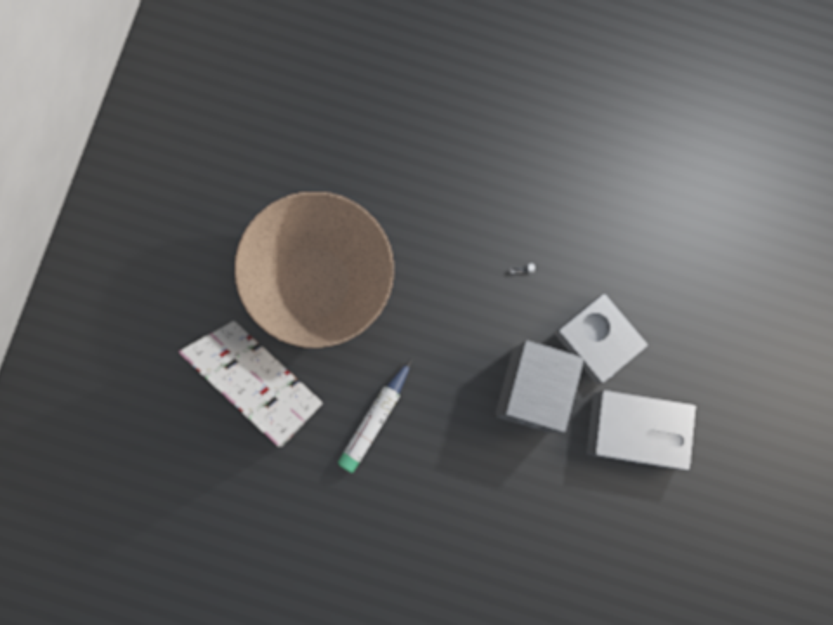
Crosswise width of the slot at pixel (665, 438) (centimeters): 1.4
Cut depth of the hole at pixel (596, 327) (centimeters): 1.6
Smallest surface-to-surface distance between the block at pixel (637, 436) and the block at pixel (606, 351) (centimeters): 1.0
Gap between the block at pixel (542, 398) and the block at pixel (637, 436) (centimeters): 3.6
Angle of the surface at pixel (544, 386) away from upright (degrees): 90
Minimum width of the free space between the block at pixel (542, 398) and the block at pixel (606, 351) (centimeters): 1.2
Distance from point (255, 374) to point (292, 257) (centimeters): 14.2
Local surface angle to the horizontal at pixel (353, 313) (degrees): 53
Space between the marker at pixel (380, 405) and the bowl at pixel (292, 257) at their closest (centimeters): 7.3
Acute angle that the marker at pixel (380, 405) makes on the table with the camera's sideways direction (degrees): 59
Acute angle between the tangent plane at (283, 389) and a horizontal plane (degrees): 59
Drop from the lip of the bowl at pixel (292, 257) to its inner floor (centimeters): 7.5
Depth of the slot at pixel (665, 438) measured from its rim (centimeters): 0.7
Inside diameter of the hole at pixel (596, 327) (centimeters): 3.3
